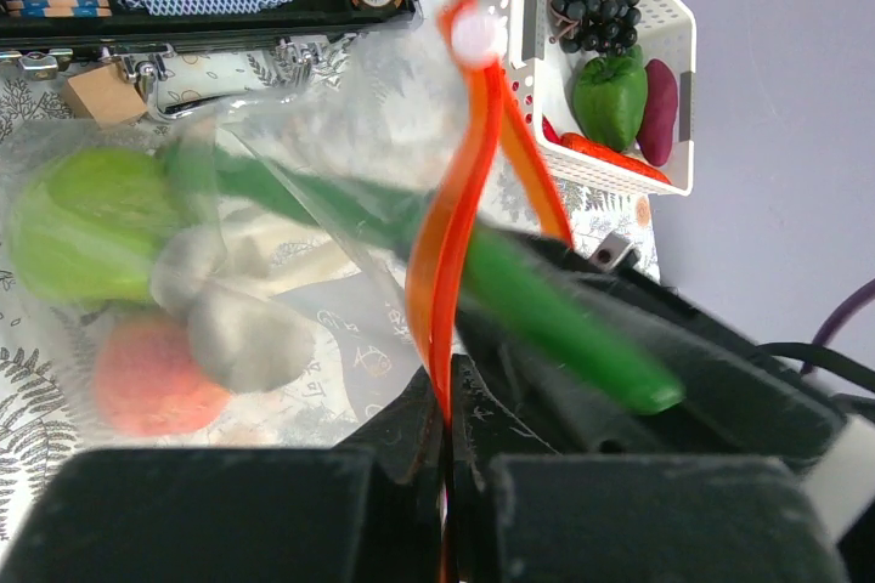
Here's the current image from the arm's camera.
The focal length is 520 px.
> In the real world, how wide is the green pepper at (609, 96)? Roughly is fine.
8 cm.
